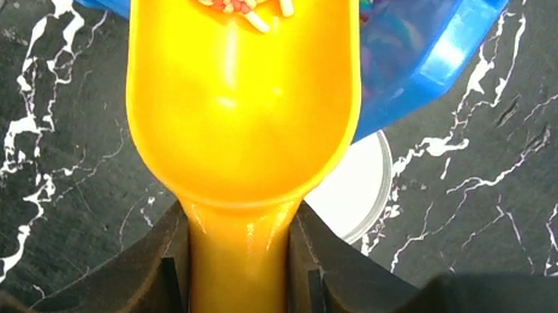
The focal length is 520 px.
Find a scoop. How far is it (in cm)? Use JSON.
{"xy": [241, 95], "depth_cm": 14.9}
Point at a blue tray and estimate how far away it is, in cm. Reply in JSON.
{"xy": [436, 13], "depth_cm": 14.5}
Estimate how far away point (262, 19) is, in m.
0.151
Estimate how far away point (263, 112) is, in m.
0.146
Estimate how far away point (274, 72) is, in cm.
14.9
